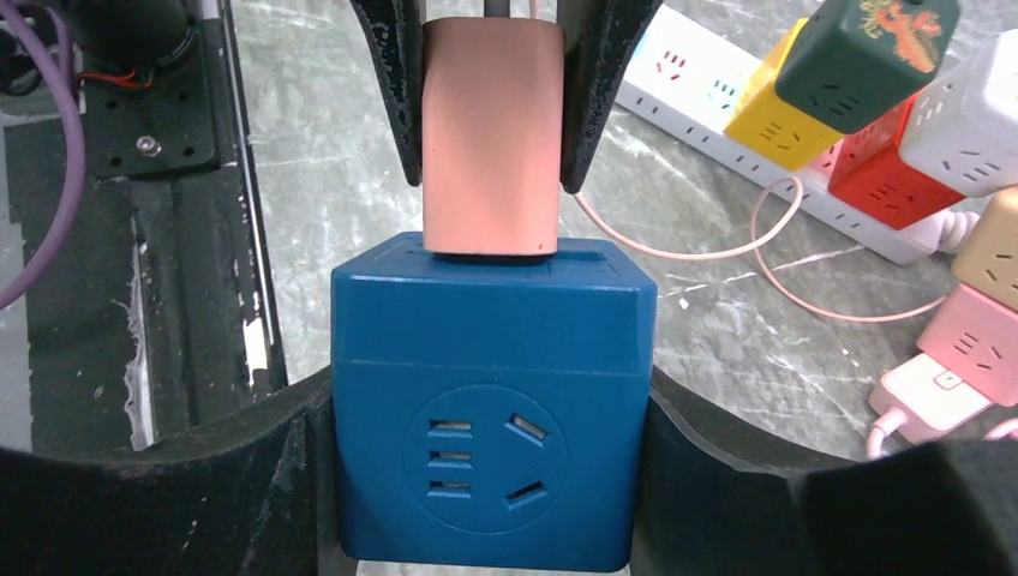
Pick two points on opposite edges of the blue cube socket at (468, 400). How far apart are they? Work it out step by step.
Real size ≈ 5.6 cm
Edges: (334, 395), (645, 407)
Size in pixels = √((645 - 334)² + (407 - 395)²) = 311 px
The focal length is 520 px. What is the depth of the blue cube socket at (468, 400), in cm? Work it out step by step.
Depth = focal length × real size / size in pixels = 520 × 5.6 / 311 = 9.4 cm
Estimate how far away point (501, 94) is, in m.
0.09
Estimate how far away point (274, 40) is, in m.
0.36
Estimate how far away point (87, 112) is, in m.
0.32
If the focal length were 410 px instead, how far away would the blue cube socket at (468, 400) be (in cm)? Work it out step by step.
Depth = focal length × real size / size in pixels = 410 × 5.6 / 311 = 7.4 cm
